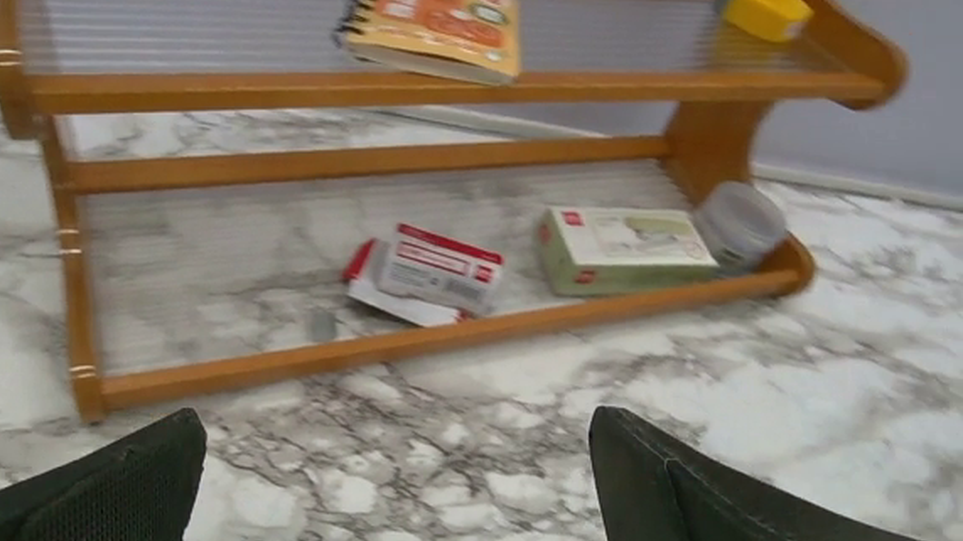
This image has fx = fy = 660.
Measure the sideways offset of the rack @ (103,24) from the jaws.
13.4 centimetres to the left

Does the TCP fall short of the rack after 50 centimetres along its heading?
No

